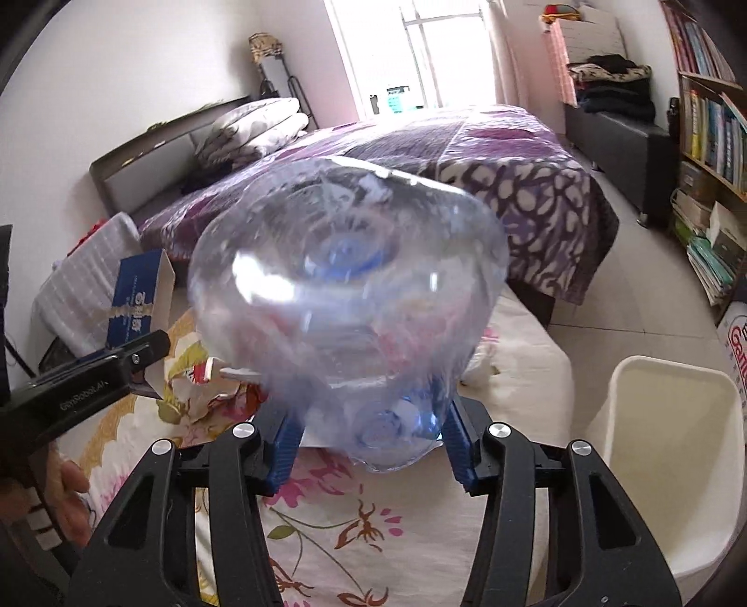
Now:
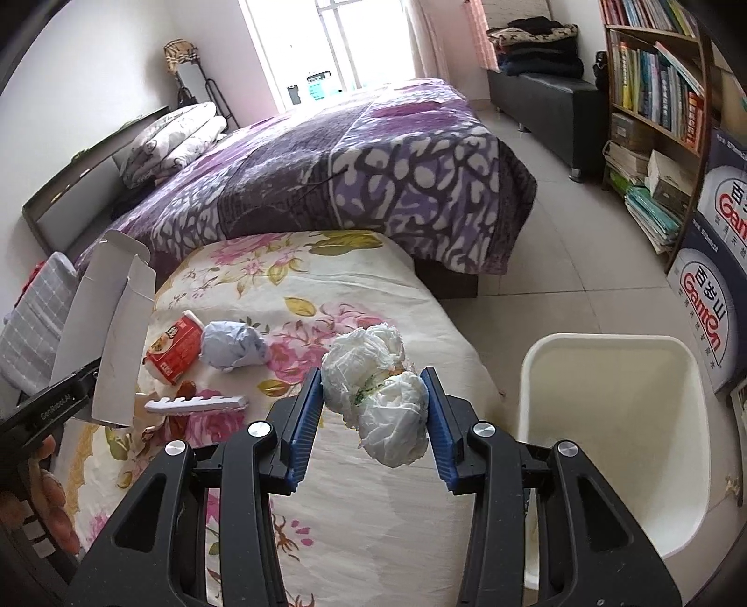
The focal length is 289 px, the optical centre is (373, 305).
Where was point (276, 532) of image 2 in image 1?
[360, 520]
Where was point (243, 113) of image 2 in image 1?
[324, 114]
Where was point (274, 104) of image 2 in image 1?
[355, 111]
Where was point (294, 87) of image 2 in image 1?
[374, 97]
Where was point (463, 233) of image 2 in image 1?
[556, 258]
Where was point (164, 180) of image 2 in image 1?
[242, 165]
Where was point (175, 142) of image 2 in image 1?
[257, 131]
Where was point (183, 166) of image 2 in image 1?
[263, 155]
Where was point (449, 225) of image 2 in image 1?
[543, 249]
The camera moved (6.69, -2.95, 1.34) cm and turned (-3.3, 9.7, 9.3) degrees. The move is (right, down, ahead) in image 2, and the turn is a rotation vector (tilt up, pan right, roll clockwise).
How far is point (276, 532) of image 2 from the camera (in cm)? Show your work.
Match in image 1: (360, 520)
Lens distortion: too large to triangulate
Depth: about 17.5 cm
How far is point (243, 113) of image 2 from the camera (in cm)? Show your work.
Match in image 1: (324, 114)
Lens distortion: too large to triangulate
Depth: about 203.8 cm
